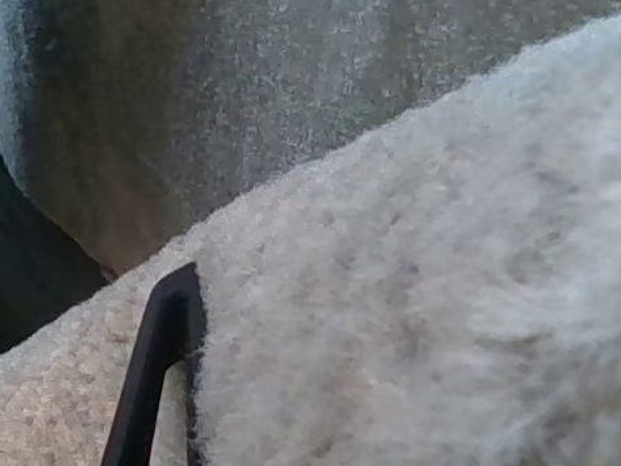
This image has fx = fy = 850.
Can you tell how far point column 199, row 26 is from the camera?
12.3 in

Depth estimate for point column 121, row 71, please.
14.5 in

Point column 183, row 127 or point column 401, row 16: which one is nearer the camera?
point column 401, row 16

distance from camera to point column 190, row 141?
13.7 in

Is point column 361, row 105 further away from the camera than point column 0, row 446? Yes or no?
yes

